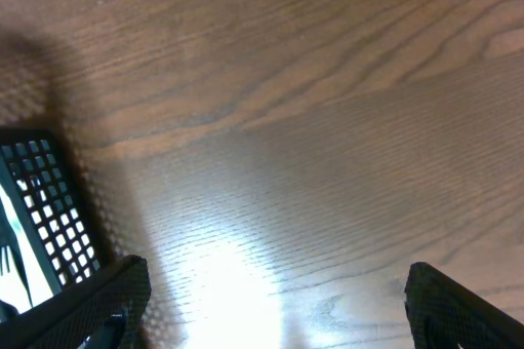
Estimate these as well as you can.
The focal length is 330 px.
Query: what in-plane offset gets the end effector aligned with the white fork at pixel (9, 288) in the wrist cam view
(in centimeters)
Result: 24.3 left, then 15.9 down
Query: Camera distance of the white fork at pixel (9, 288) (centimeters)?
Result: 30.1
